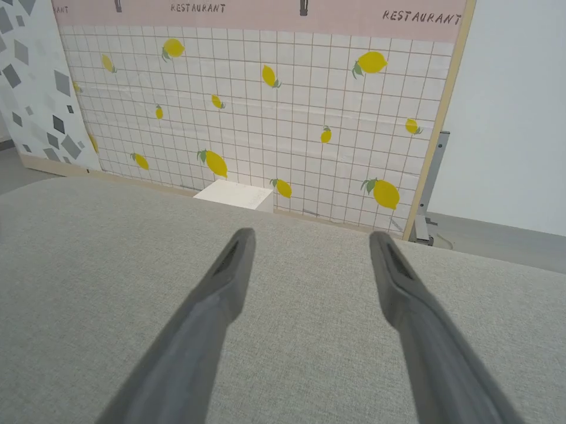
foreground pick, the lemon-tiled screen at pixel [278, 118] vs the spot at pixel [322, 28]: the spot at pixel [322, 28]
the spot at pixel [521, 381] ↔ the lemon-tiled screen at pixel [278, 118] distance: 82.2 centimeters
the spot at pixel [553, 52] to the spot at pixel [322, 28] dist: 62.8 centimeters
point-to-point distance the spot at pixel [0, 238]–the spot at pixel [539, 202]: 131.8 centimeters
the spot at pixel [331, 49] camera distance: 74.8 centimeters
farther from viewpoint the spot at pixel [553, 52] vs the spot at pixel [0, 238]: the spot at pixel [553, 52]
